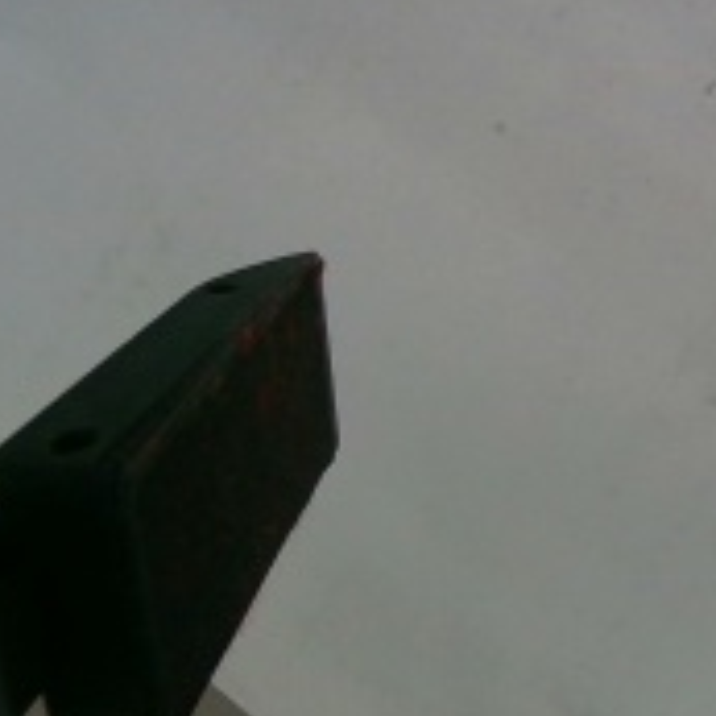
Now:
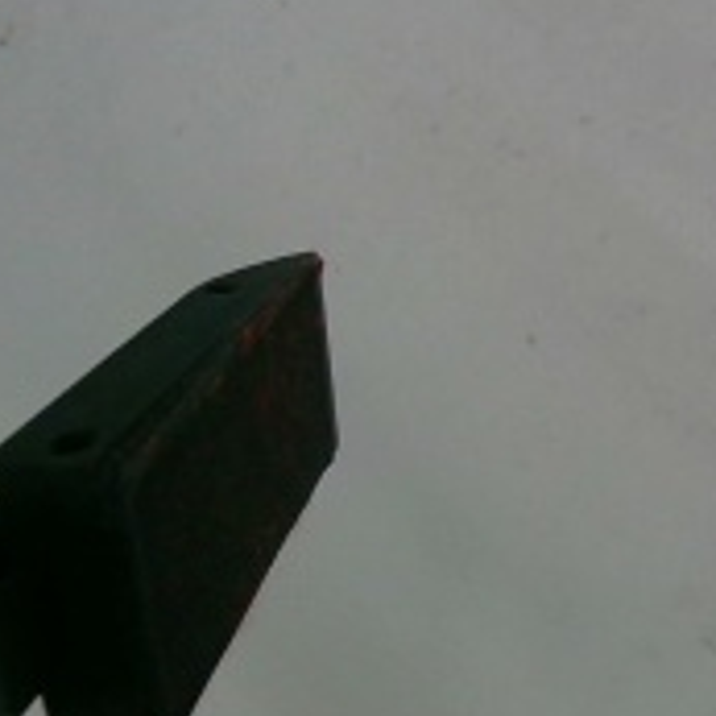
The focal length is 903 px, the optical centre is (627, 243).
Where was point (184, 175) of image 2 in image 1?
[132, 15]
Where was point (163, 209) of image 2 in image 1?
[117, 51]
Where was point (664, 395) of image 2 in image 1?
[641, 164]
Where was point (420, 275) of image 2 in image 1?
[381, 80]
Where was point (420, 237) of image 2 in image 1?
[376, 42]
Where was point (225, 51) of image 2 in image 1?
out of view
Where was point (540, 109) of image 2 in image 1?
out of view
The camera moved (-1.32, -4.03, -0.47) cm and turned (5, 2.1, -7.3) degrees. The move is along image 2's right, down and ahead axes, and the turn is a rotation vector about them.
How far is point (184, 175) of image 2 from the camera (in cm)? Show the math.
Same point in image 1: (132, 15)
Lens distortion: small
With the camera's turn undone = (132, 15) rotated by (-5, -2.1, 7.3) degrees = (127, 31)
Shift in y = 31 − 175 = -144 px
Pixels from centre = 31 − 243 = -212 px
Depth = (focal length × move down − pixels from centre × move ahead) / shift = (903 × (-4.03) − (-212) × (-0.47)) / (-144) = (-3639.09 − 99.64) / (-144) = -3738.73 / (-144) = 26.0 cm
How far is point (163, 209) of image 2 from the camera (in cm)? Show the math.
Same point in image 1: (117, 51)
Lens distortion: small
With the camera's turn undone = (117, 51) rotated by (-5, -2.1, 7.3) degrees = (106, 64)
Shift in y = 64 − 209 = -145 px
Pixels from centre = 64 − 243 = -179 px
Depth = (focal length × move down − pixels from centre × move ahead) / shift = (903 × (-4.03) − (-179) × (-0.47)) / (-145) = (-3639.09 − 84.13) / (-145) = -3723.22 / (-145) = 25.7 cm
